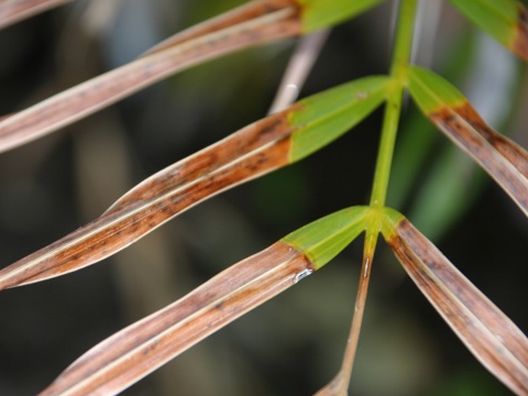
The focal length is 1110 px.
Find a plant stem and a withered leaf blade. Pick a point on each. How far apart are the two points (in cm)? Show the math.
Plant stem: at (359, 306), depth ≈ 29.9 cm
Withered leaf blade: at (474, 135), depth ≈ 32.9 cm
Difference across the image ≈ 6.1 cm
Depth difference = 32.9 - 29.9 = 3.0 cm
Distance = sqrt(difference across the image^2 + depth difference^2) = sqrt(6.1^2 + 3.0^2) = 6.8 cm
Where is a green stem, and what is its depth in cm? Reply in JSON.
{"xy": [396, 86], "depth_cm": 36.5}
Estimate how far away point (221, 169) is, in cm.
32.4
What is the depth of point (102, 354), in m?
0.293
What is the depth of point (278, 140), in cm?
33.7
